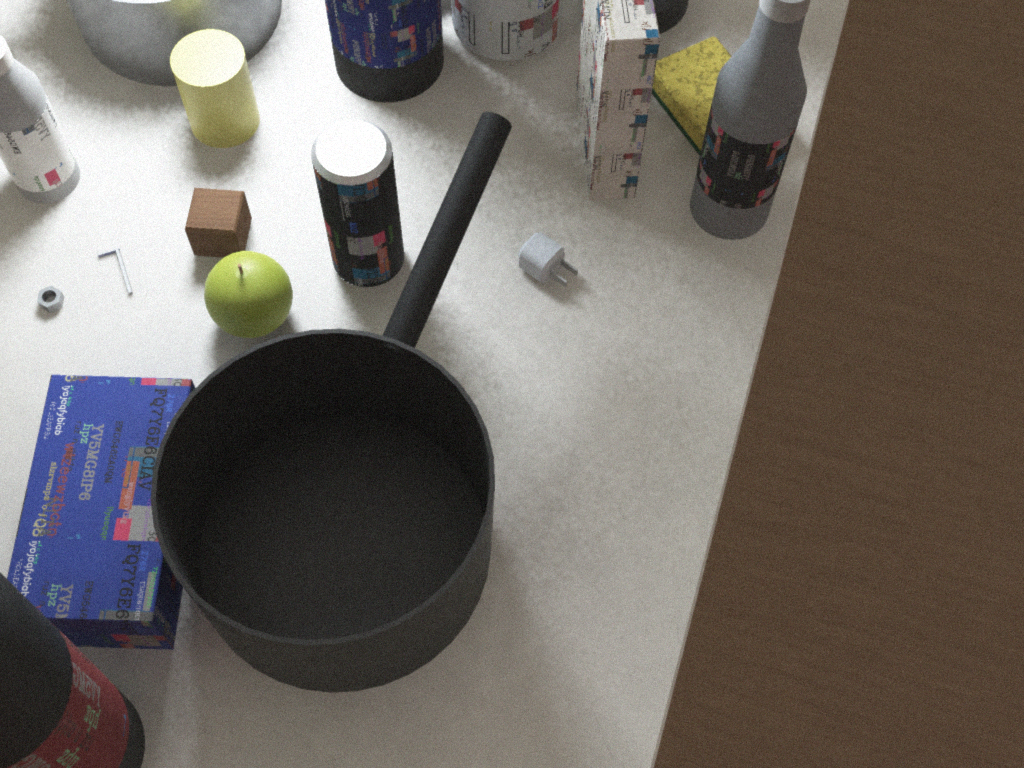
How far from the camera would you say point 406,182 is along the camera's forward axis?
1004 mm

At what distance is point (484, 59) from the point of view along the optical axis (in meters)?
1.061

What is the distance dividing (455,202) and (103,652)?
363 millimetres

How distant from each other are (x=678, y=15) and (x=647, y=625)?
50.7cm

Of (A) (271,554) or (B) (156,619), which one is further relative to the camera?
(A) (271,554)

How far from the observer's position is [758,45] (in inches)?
32.47

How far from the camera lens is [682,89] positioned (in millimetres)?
1014

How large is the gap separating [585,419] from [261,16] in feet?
1.381

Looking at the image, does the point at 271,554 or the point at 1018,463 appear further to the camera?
the point at 1018,463

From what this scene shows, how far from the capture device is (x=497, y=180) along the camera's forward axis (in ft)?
3.300

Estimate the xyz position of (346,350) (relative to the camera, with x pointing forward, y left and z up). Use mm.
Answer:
(829, 104, 21)

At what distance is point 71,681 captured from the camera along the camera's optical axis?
0.668 metres

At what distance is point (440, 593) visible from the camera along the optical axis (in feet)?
2.409

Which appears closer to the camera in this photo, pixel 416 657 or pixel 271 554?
pixel 416 657

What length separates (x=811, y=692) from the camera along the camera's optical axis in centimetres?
176.9

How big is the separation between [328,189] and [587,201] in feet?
0.744

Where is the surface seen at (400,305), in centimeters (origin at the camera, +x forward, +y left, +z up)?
(81.8, 6.9, 4.9)
